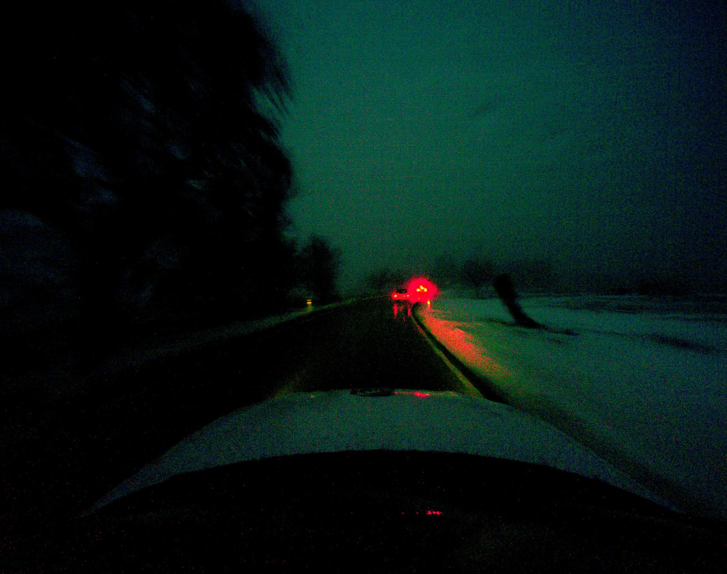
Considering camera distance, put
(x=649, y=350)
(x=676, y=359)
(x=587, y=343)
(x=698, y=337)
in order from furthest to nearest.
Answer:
(x=698, y=337) → (x=587, y=343) → (x=649, y=350) → (x=676, y=359)

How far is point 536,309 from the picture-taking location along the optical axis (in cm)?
1621

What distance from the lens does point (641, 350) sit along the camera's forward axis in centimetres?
629

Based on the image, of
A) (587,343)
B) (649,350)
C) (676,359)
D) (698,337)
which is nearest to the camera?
(676,359)

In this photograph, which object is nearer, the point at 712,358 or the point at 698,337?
the point at 712,358

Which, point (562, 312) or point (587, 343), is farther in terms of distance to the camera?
point (562, 312)

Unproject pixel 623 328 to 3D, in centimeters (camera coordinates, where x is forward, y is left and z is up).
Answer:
(897, -841, -141)

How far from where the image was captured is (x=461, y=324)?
378 inches

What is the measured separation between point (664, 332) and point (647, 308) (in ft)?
28.8

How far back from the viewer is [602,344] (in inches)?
271

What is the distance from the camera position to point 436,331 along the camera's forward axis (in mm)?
9213

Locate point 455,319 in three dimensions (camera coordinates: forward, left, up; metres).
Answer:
(11.14, -3.54, -1.38)

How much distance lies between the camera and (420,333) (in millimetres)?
8984

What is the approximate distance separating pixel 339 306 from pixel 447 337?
14048mm

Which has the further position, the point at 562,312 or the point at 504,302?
the point at 562,312

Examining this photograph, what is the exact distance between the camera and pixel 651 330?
856 cm

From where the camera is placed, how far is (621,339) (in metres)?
7.39

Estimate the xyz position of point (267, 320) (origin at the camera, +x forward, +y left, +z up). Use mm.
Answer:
(13835, 5129, -1753)

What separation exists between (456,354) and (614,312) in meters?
12.7

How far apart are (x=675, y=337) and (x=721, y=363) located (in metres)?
3.01

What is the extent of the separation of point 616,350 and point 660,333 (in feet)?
11.5

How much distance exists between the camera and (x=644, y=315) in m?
12.3

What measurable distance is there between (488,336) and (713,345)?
5092mm
